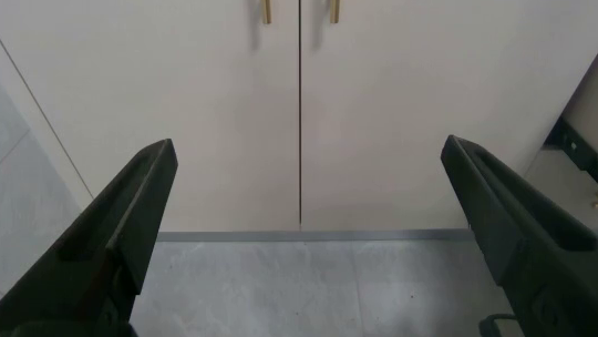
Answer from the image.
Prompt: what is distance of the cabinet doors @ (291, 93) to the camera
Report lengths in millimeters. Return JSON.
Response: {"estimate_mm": 490}

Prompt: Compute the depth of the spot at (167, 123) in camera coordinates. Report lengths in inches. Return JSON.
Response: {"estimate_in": 20.5}

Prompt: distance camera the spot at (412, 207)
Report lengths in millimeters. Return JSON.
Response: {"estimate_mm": 669}

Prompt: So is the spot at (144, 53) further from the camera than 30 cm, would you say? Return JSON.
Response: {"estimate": true}

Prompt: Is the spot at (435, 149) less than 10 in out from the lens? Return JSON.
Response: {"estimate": false}

